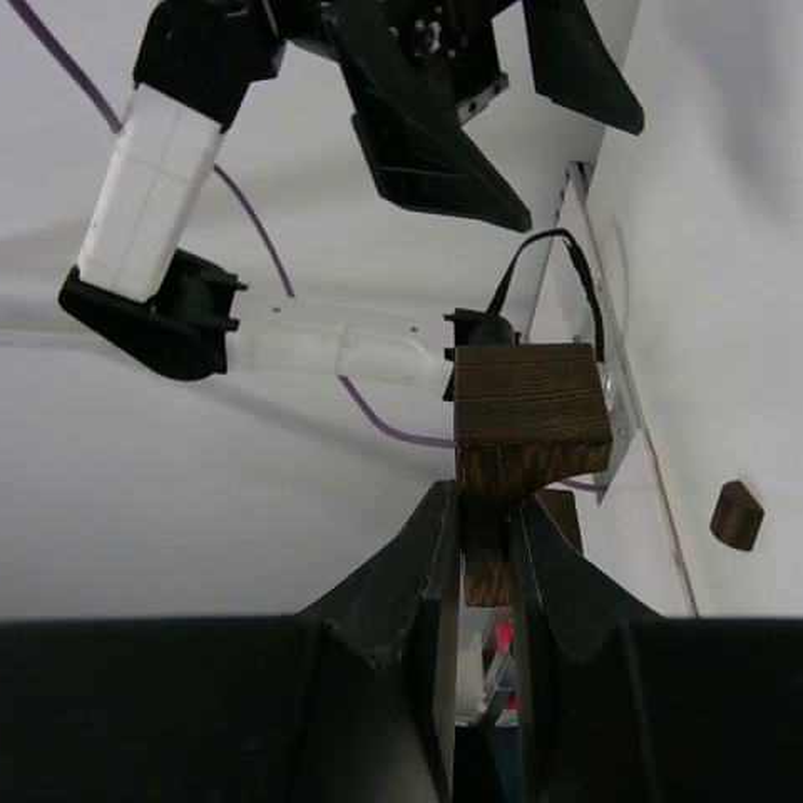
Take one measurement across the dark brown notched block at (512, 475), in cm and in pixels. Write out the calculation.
True span ≈ 2.4 cm
Endpoints: (456, 477), (582, 474)
Apparent span = √((582 − 456)² + (477 − 474)²) = 126 px
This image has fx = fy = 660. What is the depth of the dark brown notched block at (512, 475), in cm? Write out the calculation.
Distance = focal length × true span ÷ apparent span = 660 × 2.4 ÷ 126 = 12.6 cm
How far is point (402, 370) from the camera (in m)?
0.587
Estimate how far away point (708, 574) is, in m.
0.443
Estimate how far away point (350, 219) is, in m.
0.894
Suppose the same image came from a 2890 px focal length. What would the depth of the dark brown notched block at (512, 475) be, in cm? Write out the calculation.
Distance = focal length × true span ÷ apparent span = 2890 × 2.4 ÷ 126 = 55.0 cm
